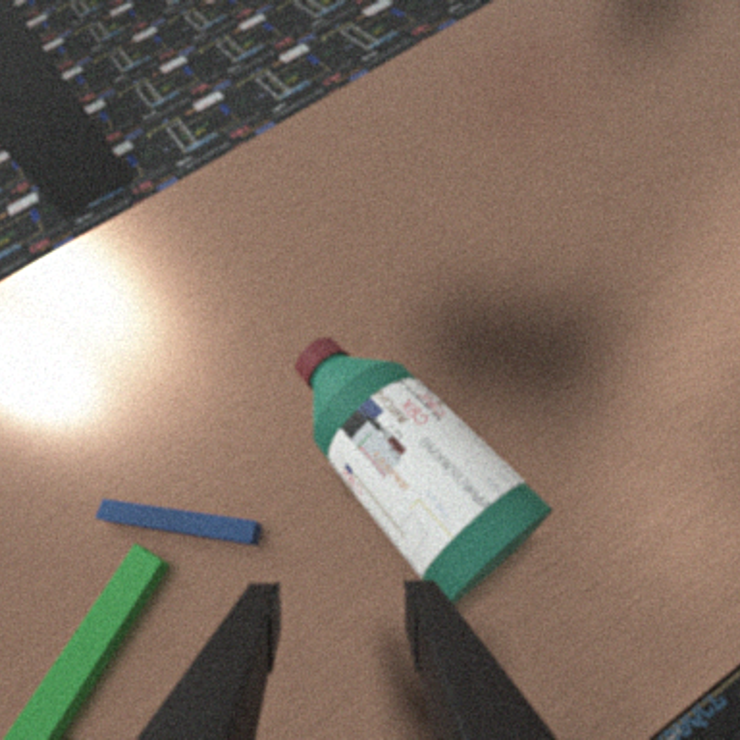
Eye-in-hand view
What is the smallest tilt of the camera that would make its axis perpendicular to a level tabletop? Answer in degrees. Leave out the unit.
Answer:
31
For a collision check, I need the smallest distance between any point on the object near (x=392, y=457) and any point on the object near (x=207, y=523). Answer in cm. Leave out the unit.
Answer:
5.3
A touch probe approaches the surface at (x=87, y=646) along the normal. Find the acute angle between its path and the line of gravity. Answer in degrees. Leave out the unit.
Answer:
0
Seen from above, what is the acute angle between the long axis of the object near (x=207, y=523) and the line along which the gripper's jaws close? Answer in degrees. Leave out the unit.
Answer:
11
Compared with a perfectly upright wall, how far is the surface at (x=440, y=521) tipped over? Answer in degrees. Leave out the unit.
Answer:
66
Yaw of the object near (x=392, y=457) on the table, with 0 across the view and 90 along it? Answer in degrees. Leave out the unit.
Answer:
51
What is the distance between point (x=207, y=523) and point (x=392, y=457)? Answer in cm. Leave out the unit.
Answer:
12.2
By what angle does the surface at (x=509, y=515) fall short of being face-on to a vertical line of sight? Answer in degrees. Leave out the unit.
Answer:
18
